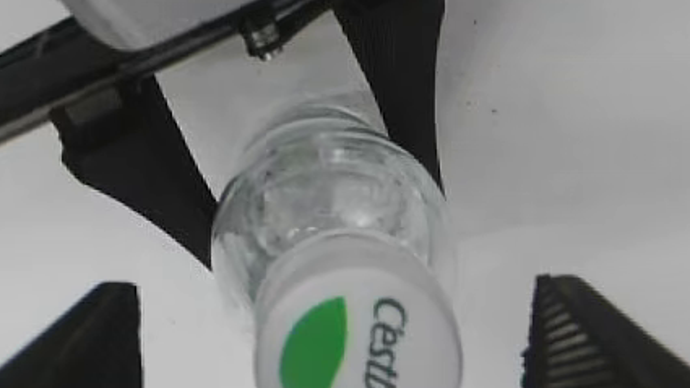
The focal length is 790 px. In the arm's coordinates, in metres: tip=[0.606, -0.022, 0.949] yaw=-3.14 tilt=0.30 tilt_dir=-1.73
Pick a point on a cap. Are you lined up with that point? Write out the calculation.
Cap: at (359, 380)
Going straight down, the gripper lands at: (340, 338)
Error right in the picture ≈ 0.003 m
Error up in the picture ≈ -0.004 m
Picture right, in the arm's axes = (cos(yaw), sin(yaw)) = (cos(-3.14), sin(-3.14)) = (-1.000, -0.002)
Picture up, in the arm's axes = (-sin(yaw), cos(yaw)) = (0.002, -1.000)
Move = error right × picture right + error up × picture up = 0.003 × (-1.000, -0.002) + (-0.004) × (0.002, -1.000) = (-0.003, 0.004) m
Goal = tip + move = (0.606, -0.022) + (-0.003, 0.004) = (0.603, -0.018) m
Distance to move = √((-0.003)² + 0.004²) = 0.005 m
Lined up (within 0.02 m)? 0.005 < 0.02, so yes
